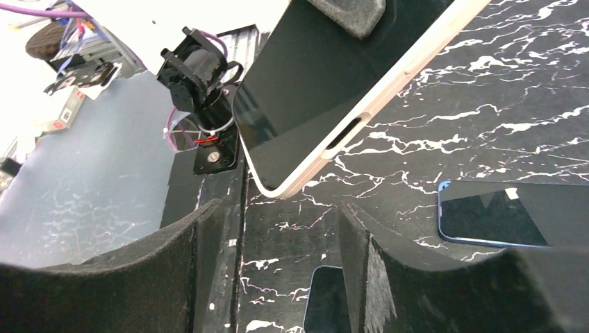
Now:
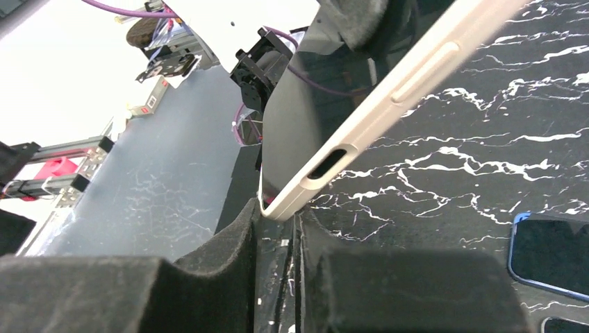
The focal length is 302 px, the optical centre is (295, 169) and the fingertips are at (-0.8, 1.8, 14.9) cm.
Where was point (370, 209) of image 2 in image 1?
[313, 197]
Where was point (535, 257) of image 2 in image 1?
[459, 217]
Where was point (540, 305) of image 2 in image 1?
[467, 257]
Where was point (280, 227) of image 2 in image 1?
[226, 228]
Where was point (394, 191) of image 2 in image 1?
[334, 177]
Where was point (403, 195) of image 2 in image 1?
[342, 180]
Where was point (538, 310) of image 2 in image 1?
[466, 262]
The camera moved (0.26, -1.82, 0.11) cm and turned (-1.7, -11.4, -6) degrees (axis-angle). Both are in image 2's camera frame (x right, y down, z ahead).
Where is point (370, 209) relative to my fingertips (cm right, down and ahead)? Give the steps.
Match in image 1: (313, 197)
Lens distortion: small
With the camera's turn undone = (313, 197) rotated by (1.7, 11.4, 6) degrees = (372, 194)
Parallax in y = 194 − 209 = -15 px
Pixels from centre = 194 − 169 = 25 px
Depth = (focal length × move down − pixels from centre × move ahead) / parallax = (302 × (-1.82) − 25 × 0.11) / (-15) = (-549.64 − 2.75) / (-15) = -552.39 / (-15) = 36.8 cm
Right of the camera = (x − centre x) × depth / focal length = (370 − 295) × 36.8 / 302 = 9.1 cm
Down from the camera = (y − centre y) × depth / focal length = (209 − 169) × 36.8 / 302 = 4.9 cm
Offset = (right, down, depth) − fingertips = (9.1, 4.9, 36.8) − (-0.8, 1.8, 14.9) = (9.9, 3.1, 21.9) cm
Between the fingers? no
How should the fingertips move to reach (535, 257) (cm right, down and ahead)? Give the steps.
Match in image 1: (459, 217)
Lens distortion: small
With the camera's turn undone = (459, 217) rotated by (1.7, 11.4, 6) degrees = (539, 237)
Parallax in y = 237 − 257 = -20 px
Pixels from centre = 237 − 169 = 68 px
Depth = (focal length × move down − pixels from centre × move ahead) / parallax = (302 × (-1.82) − 68 × 0.11) / (-20) = (-549.64 − 7.48) / (-20) = -557.12 / (-20) = 27.9 cm
Right of the camera ≈ 22.6 cm
Down from the camera ≈ 8.2 cm
Offset = (right, down, depth) − fingertips = (22.6, 8.2, 27.9) − (-0.8, 1.8, 14.9) = (23.4, 6.4, 13.0) cm
Between the fingers? no
